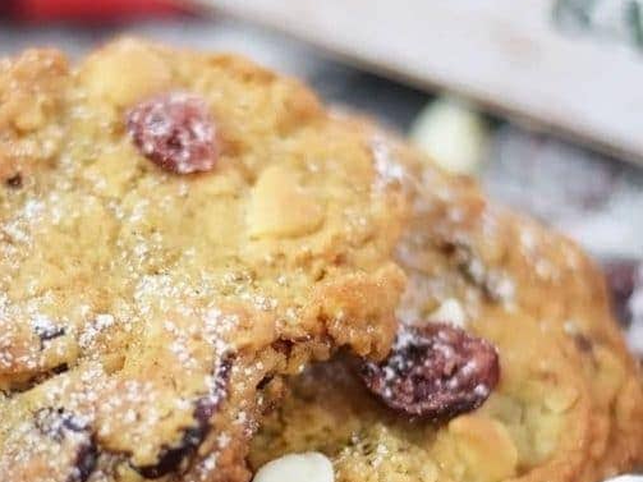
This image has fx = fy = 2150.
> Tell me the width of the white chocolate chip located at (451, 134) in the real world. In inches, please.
0.3 in
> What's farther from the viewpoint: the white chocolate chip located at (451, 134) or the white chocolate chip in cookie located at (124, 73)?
The white chocolate chip
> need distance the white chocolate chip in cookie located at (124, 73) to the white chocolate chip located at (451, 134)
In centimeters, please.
7.6 cm
